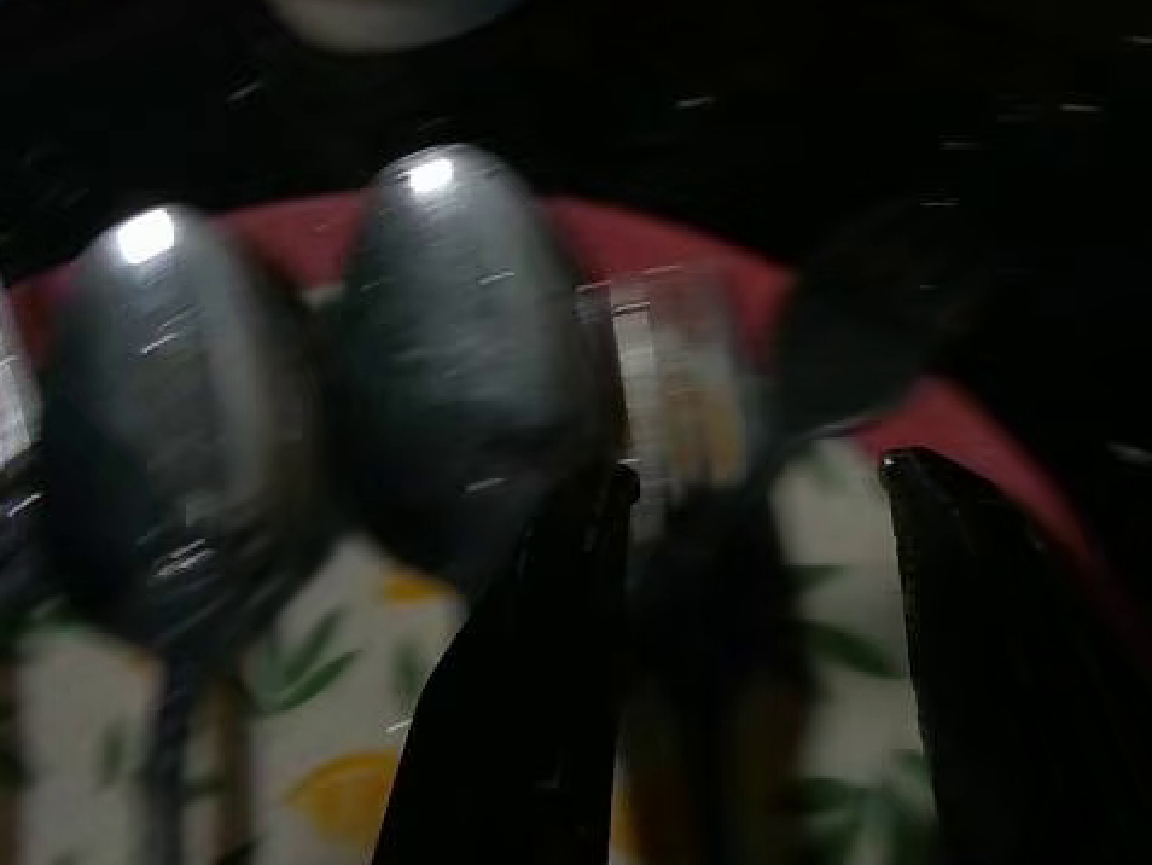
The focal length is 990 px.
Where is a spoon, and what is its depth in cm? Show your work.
Position in the image: (182, 399)
Opposite edges: (67, 583), (319, 555)
Apparent size = sqrt((319 - 67)**2 + (583 - 555)**2) = 254 px
Physical size ~ 3.3 cm
Depth = focal length * physical size / apparent size = 990 * 3.3 / 254 = 12.9 cm
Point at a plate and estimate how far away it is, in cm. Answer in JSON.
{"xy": [283, 810], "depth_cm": 11.0}
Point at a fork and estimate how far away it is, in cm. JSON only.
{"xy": [894, 291], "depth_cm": 14.0}
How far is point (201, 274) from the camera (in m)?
0.137
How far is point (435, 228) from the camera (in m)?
0.136
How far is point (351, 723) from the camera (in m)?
0.115
